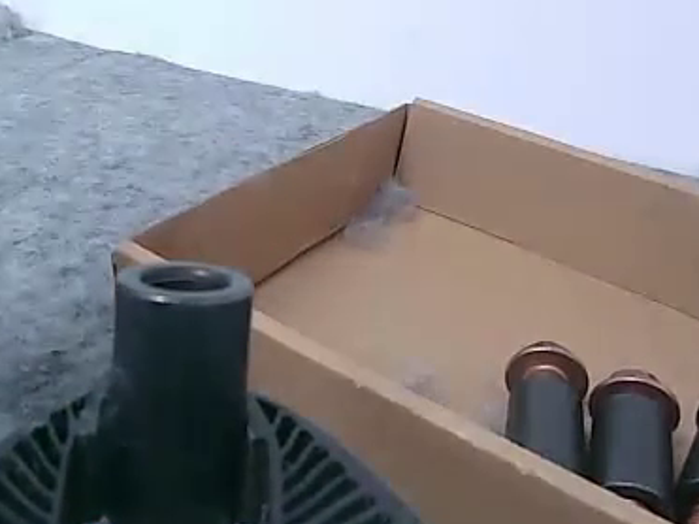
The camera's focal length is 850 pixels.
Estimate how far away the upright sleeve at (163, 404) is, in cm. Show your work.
Physical span ≈ 1.9 cm
Edges: (101, 403), (244, 407)
Apparent span = sqrt((244 - 101)^2 + (407 - 403)^2) = 143 px
Distance from the camera = focal length * physical span / apparent span = 850 * 1.9 / 143 = 11.3 cm
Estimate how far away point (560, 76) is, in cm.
41.6
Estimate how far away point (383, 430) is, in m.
0.187
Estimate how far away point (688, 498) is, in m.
0.194
